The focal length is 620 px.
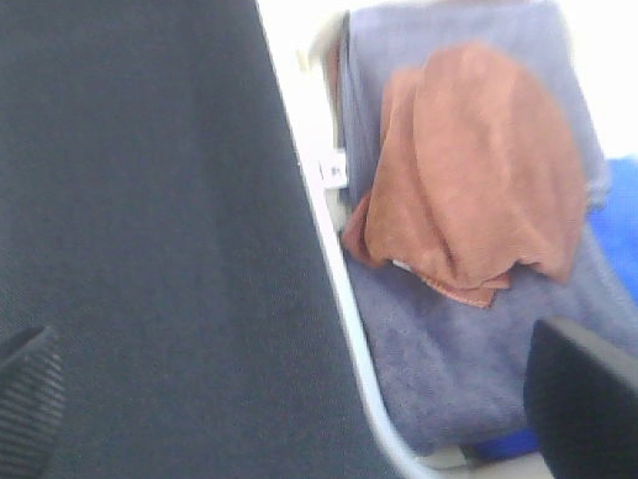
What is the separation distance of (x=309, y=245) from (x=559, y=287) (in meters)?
0.170

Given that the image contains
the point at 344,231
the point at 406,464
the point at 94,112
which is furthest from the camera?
the point at 94,112

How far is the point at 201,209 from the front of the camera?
0.471 m

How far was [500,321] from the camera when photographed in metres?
0.385

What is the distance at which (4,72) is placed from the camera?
523 mm

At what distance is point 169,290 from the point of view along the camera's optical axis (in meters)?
0.450

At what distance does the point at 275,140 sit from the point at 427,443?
0.249 m

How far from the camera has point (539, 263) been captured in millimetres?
367

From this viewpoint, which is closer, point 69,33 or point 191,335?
point 191,335

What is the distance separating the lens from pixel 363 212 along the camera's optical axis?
0.429 m

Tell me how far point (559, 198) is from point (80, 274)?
13.20 inches

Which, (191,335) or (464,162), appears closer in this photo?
(464,162)

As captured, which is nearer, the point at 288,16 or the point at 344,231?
the point at 344,231

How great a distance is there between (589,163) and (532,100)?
0.241 ft

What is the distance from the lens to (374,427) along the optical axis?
21.2cm

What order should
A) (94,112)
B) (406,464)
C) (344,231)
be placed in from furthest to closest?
(94,112) > (344,231) > (406,464)

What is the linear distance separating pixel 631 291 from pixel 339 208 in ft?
0.646

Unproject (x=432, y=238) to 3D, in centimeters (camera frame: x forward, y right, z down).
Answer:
(37.9, 6.9, -0.1)

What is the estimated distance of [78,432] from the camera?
0.419m

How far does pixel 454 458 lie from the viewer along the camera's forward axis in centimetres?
39.9

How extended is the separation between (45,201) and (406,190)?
285 mm

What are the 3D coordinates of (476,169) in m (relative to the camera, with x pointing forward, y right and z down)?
(0.372, 0.094, -0.042)

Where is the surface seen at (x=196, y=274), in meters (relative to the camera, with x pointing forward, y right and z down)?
(0.453, -0.090, 0.026)
